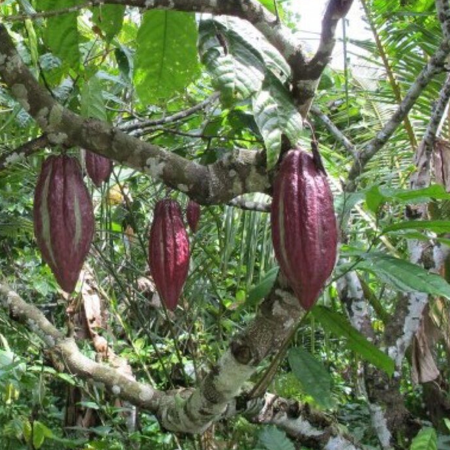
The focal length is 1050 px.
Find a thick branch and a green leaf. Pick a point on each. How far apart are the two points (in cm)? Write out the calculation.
Thick branch: pixel (105, 135), depth: about 141.3 cm
Green leaf: pixel (164, 55), depth: about 163.3 cm
Offset in the image plane: about 17.1 cm
Depth offset = 163.3 - 141.3 = 22.0 cm
Distance = sqrt(offset in the image plane^2 + depth offset^2) = sqrt(17.1^2 + 22.0^2) = 27.9 cm
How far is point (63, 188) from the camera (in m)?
1.50
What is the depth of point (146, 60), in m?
1.64
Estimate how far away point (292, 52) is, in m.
1.37
